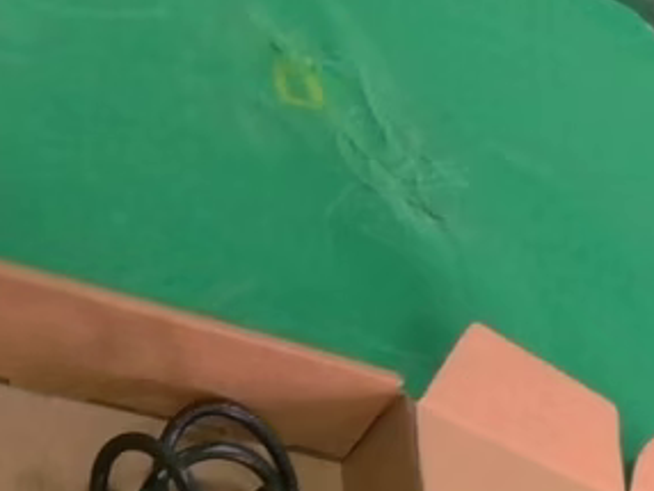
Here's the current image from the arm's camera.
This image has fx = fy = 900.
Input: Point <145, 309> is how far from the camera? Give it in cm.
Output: about 32.5 cm
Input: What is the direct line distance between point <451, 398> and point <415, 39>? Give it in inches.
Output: about 12.9 in
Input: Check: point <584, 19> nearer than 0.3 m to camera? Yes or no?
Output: no
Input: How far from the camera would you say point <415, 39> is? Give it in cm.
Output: about 63.5 cm
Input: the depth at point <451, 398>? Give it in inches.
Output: about 15.0 in
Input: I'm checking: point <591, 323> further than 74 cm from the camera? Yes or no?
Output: no
